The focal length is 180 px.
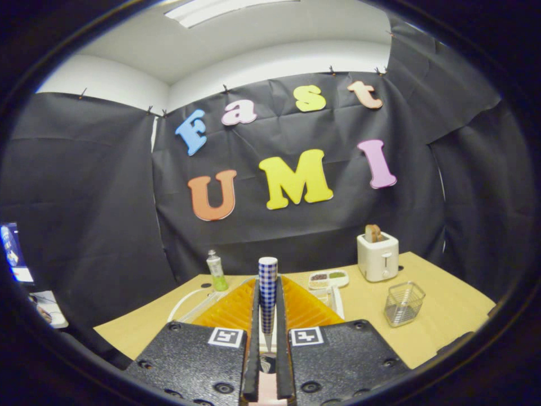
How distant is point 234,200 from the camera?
99.2 cm

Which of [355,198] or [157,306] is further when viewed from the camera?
[355,198]

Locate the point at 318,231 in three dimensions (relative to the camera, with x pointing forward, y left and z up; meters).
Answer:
(0.898, -0.244, -0.166)

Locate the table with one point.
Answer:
(444,321)

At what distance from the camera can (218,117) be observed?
3.437 feet

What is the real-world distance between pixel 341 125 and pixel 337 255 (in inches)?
32.77

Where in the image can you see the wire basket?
(403, 303)

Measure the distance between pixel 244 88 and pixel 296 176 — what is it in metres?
0.840

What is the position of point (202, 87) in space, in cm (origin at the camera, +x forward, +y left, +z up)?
(118.9, 59.6, 116.9)

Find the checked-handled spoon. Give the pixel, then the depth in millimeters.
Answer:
(267, 292), 116 millimeters

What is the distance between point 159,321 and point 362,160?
1.249 m

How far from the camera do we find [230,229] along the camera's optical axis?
38.83 inches

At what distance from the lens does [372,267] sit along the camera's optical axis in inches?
21.09

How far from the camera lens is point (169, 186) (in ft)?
3.427

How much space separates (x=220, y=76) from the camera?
1159 mm

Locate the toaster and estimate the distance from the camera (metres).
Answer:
(377,257), 0.519 metres

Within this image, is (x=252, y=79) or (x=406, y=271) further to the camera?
(x=252, y=79)

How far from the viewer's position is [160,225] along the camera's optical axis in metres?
1.035

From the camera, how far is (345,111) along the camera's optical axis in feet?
2.956

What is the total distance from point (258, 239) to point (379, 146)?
36.06 inches

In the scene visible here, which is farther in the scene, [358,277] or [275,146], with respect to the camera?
[275,146]
